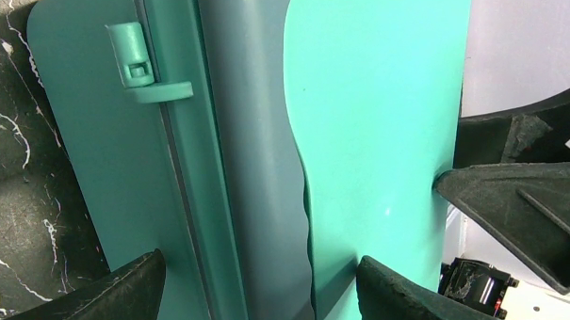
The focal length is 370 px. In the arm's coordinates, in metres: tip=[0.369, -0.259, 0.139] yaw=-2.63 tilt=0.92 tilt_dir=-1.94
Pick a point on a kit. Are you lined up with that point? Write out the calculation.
Kit: pixel (382, 127)
Where the gripper would land if it went straight down: (257, 261)
Offset right in the image ≈ 0.032 m
Offset up in the image ≈ 0.053 m
Image right, in the arm's axes = (cos(yaw), sin(yaw)) = (cos(-2.63), sin(-2.63)) = (-0.872, -0.490)
Image up, in the arm's axes = (-sin(yaw), cos(yaw)) = (0.490, -0.872)
Move = offset right * image right + offset up * image up = 0.032 * (-0.872, -0.490) + 0.053 * (0.490, -0.872) = (-0.002, -0.062) m
New position = tip + move = (0.369, -0.259) + (-0.002, -0.062) = (0.367, -0.321) m
Length of the move = sqrt((-0.002)^2 + (-0.062)^2) = 0.062 m
Lined up (within 0.02 m)? 0.062 >= 0.02, so no
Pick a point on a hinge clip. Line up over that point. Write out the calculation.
Hinge clip: pixel (141, 71)
Where the gripper would land if it went straight down: (257, 261)
Offset right in the image ≈ -0.045 m
Offset up in the image ≈ 0.070 m
Image right, in the arm's axes = (cos(yaw), sin(yaw)) = (cos(-2.63), sin(-2.63)) = (-0.872, -0.490)
Image up, in the arm's axes = (-sin(yaw), cos(yaw)) = (0.490, -0.872)
Move = offset right * image right + offset up * image up = -0.045 * (-0.872, -0.490) + 0.070 * (0.490, -0.872) = (0.074, -0.039) m
New position = tip + move = (0.369, -0.259) + (0.074, -0.039) = (0.443, -0.298) m
Length of the move = sqrt(0.074^2 + (-0.039)^2) = 0.084 m
Lined up to begin with (within 0.02 m)? 0.084 >= 0.02, so no
